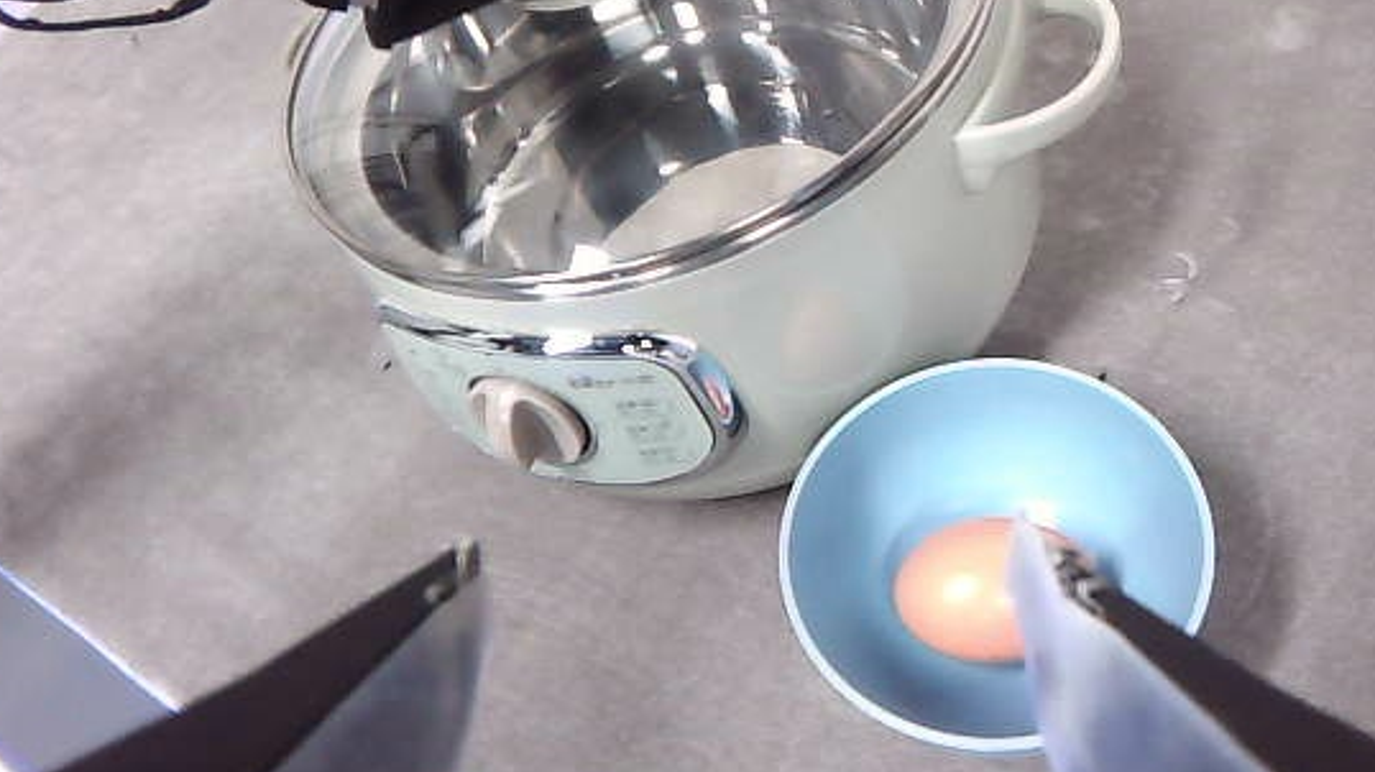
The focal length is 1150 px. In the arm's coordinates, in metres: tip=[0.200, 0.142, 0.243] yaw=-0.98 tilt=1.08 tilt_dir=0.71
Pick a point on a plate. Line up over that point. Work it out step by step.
Plate: pixel (1123, 456)
Going straight down, the gripper lands: below the picture
Error right in the picture: about 0.072 m
Error up in the picture: about 0.135 m
Picture right, in the arm's axes = (cos(yaw), sin(yaw)) = (cos(-0.98), sin(-0.98)) = (0.557, -0.830)
Picture up, in the arm's axes = (-sin(yaw), cos(yaw)) = (0.830, 0.557)
Move = error right * picture right + error up * picture up = 0.072 * (0.557, -0.830) + 0.135 * (0.830, 0.557) = (0.152, 0.015) m
Target = tip + move = (0.200, 0.142) + (0.152, 0.015) = (0.352, 0.157) m
Length of the move = sqrt(0.152^2 + 0.015^2) = 0.153 m
Lined up before moving (within 0.02 m)? 0.153 >= 0.02, so no
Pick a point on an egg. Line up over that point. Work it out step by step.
Egg: pixel (957, 589)
Going straight down, the gripper lands: below the picture
Error right in the picture: about 0.018 m
Error up in the picture: about 0.099 m
Picture right, in the arm's axes = (cos(yaw), sin(yaw)) = (cos(-0.98), sin(-0.98)) = (0.557, -0.830)
Picture up, in the arm's axes = (-sin(yaw), cos(yaw)) = (0.830, 0.557)
Move = error right * picture right + error up * picture up = 0.018 * (0.557, -0.830) + 0.099 * (0.830, 0.557) = (0.092, 0.040) m
Target = tip + move = (0.200, 0.142) + (0.092, 0.040) = (0.292, 0.182) m
Length of the move = sqrt(0.092^2 + 0.040^2) = 0.100 m
Lined up before moving (within 0.02 m)? 0.100 >= 0.02, so no
